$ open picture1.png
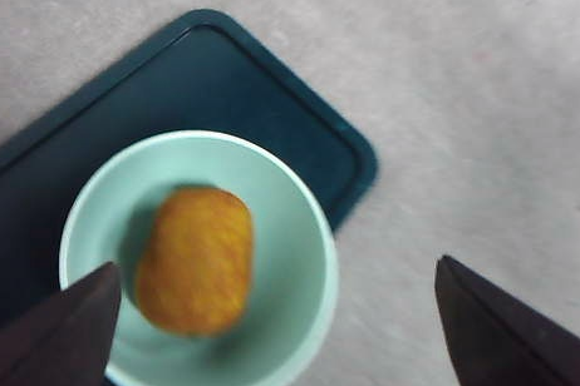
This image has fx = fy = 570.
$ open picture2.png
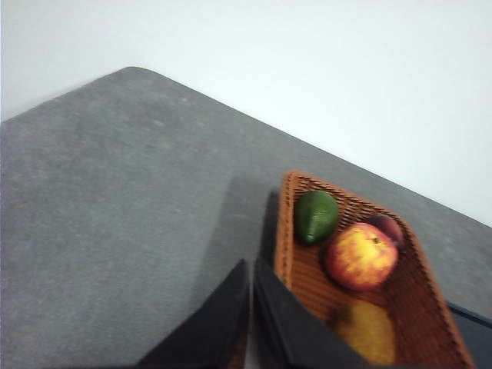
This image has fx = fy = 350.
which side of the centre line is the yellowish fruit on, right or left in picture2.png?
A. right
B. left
A. right
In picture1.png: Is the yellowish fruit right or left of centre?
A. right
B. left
B. left
